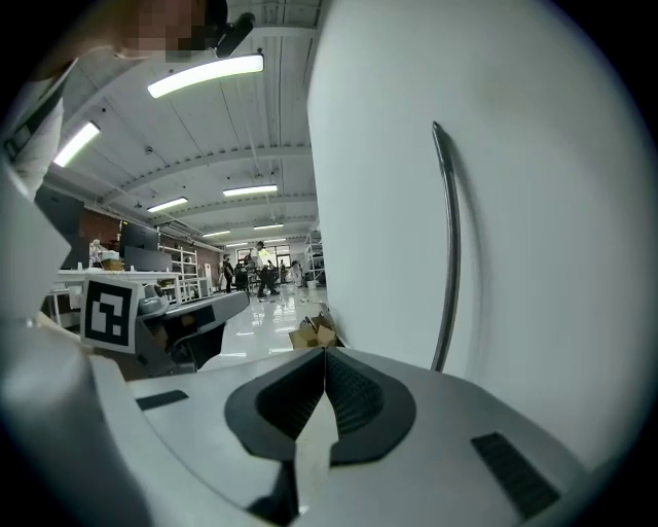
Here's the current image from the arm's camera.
Input: Can you see whether pixel (225, 177) or pixel (257, 140) is farther from the camera? Use a full sentence.
Output: Between pixel (225, 177) and pixel (257, 140), the object deeper in the scene is pixel (225, 177).
Input: How much is the distance from pixel (224, 208) to pixel (295, 132), in metres? Round it. Use a full sentence.
Output: The estimated distance from pixel (295, 132) to pixel (224, 208) is 3.1 m.
Input: Which is farther from the spot the photo was taken from, pixel (307, 323) or pixel (224, 208)? Use a full sentence.
Output: Looking at pixel (307, 323) and pixel (224, 208), the one further back is pixel (224, 208).
Input: So is pixel (271, 175) further from the camera than 1.5 m, would you say? (yes/no)
Output: Yes
Input: So how far away from us is pixel (258, 156) in this picture, in metres? Round it. Use a full sentence.
Output: Pixel (258, 156) sits 2.3 m from the camera.
